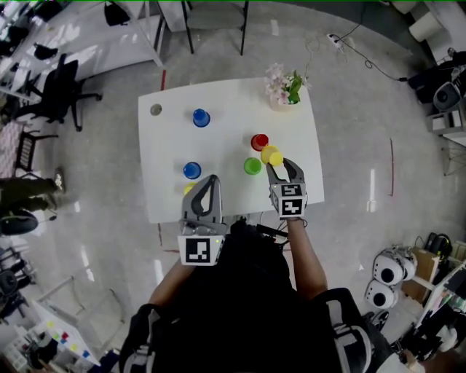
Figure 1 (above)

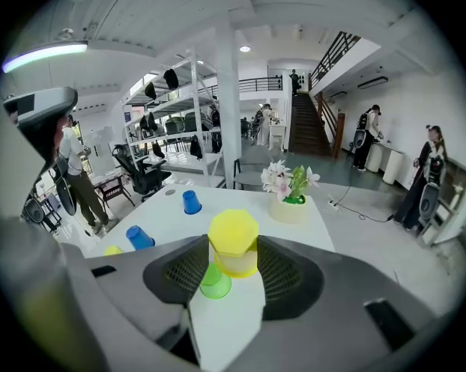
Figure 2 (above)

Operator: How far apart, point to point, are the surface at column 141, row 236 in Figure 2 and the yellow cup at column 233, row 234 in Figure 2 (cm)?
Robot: 32.8cm
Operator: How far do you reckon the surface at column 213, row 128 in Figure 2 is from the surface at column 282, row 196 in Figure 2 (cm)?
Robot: 146.5cm
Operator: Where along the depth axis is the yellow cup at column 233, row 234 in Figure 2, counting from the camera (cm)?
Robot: 9.5cm
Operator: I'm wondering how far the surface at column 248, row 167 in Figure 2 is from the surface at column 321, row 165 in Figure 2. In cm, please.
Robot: 178.4cm
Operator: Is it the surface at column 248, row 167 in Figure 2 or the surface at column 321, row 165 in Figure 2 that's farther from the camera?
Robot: the surface at column 321, row 165 in Figure 2
